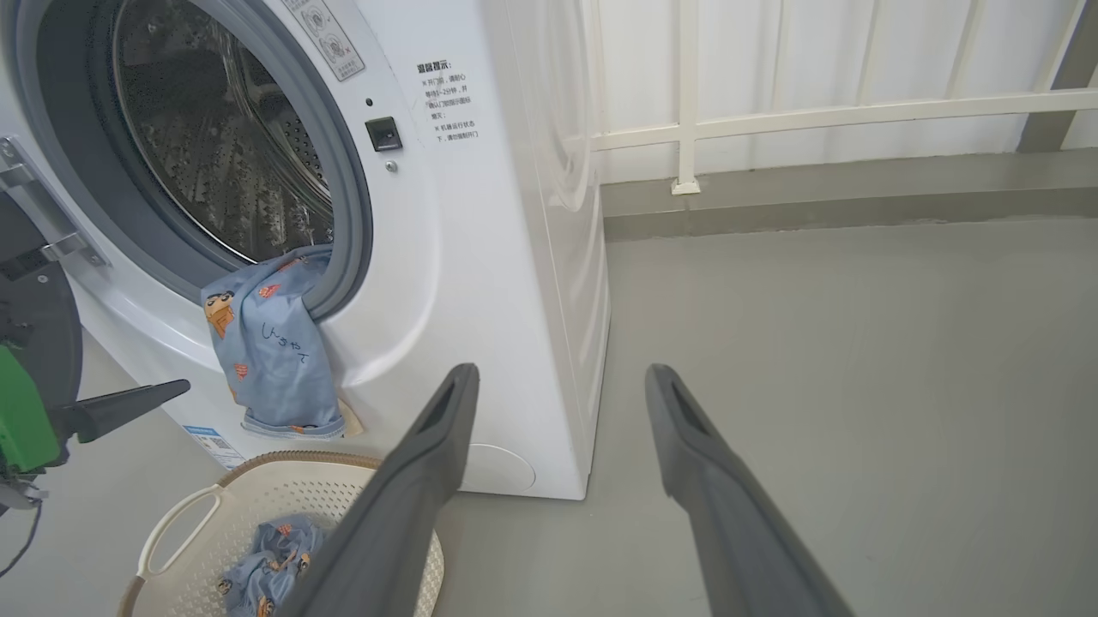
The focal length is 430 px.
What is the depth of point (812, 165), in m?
1.09
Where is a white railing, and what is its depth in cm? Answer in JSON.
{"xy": [783, 122], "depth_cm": 92.9}
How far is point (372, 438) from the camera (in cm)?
49.2
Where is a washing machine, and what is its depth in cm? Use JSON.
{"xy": [234, 131], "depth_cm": 62.0}
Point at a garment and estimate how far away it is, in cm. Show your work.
Location: (264, 332)
Endpoints: (265, 261), (278, 436)
Span in the image = sqrt((278 - 265)^2 + (436 - 261)^2) = 175 px
Real span ≈ 18.1 cm
Depth = focal length * real span / span in the image = 430 * 18.1 / 175 = 44.5 cm
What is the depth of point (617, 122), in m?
1.04
